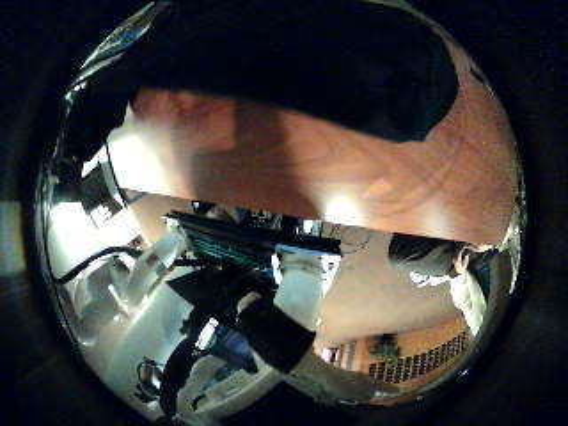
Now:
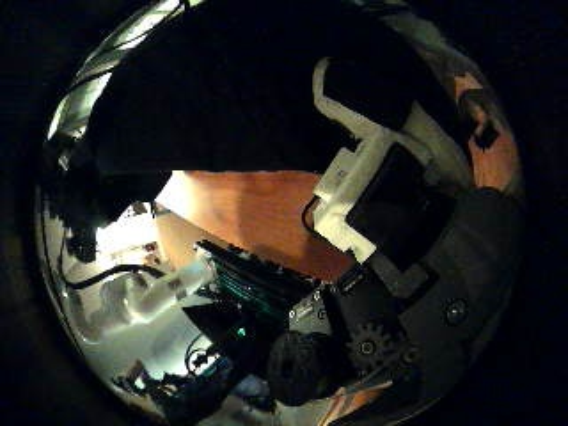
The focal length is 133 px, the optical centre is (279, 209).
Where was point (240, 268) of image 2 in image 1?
[209, 229]
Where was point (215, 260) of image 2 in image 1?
[184, 226]
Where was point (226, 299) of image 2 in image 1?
[205, 263]
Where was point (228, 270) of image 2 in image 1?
[198, 233]
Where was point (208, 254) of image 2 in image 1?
[176, 222]
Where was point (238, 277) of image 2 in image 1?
[209, 238]
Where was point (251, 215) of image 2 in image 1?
[189, 159]
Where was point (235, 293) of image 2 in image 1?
[209, 255]
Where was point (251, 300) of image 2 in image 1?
[224, 258]
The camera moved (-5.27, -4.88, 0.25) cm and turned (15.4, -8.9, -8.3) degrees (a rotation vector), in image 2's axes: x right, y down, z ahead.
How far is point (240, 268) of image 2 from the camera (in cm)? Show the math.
In image 1: (209, 229)
Lens distortion: too large to triangulate
Estimated depth ≈ 34.4 cm
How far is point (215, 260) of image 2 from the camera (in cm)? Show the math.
In image 1: (184, 226)
Lens distortion: too large to triangulate
Estimated depth ≈ 40.2 cm
